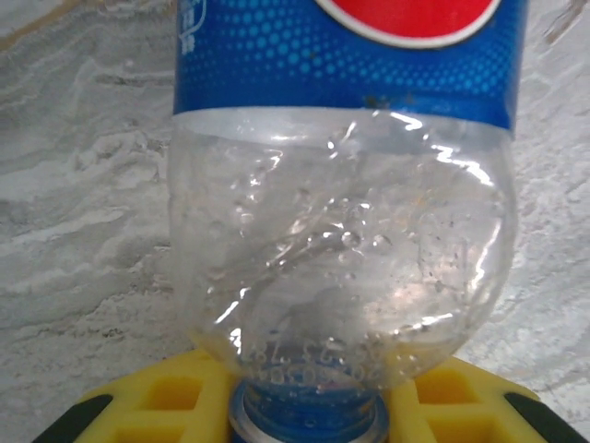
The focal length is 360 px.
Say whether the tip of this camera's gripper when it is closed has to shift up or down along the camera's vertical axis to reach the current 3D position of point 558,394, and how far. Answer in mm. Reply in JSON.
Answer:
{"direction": "down", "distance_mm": 21}

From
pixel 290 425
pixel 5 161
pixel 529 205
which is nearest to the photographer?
pixel 290 425

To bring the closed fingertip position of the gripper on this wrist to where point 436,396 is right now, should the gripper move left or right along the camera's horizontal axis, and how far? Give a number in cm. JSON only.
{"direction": "right", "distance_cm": 2.4}

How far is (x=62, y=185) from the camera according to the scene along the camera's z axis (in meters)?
0.089

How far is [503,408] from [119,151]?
9.7 cm

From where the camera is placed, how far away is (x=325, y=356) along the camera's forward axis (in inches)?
2.51

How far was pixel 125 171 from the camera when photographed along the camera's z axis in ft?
0.299

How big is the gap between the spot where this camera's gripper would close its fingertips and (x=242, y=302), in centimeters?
3.2

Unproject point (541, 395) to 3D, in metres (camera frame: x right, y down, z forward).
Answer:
(0.078, 0.056, 0.115)

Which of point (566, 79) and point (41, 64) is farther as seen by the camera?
point (566, 79)

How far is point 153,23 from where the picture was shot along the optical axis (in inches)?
3.58

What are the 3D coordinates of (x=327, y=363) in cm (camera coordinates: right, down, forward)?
(0.5, 2.5, 6.3)

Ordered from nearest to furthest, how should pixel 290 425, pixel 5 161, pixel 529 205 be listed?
pixel 290 425, pixel 5 161, pixel 529 205

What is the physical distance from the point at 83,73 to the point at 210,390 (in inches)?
3.17

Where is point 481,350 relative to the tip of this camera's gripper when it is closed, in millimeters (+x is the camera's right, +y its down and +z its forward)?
(55, 5, 18)

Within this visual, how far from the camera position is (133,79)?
91mm

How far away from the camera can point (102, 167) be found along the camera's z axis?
90 millimetres

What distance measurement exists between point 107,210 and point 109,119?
23 mm

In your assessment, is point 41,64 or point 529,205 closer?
point 41,64

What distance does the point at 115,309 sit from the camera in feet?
0.302

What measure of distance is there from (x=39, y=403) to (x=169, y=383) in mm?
49

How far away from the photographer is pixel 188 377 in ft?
0.230

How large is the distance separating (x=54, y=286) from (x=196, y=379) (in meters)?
0.048

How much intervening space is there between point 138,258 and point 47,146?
3.5 centimetres

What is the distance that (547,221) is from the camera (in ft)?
0.371

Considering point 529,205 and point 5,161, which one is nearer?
point 5,161

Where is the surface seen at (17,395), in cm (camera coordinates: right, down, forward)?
(-7.0, 4.3, 8.9)
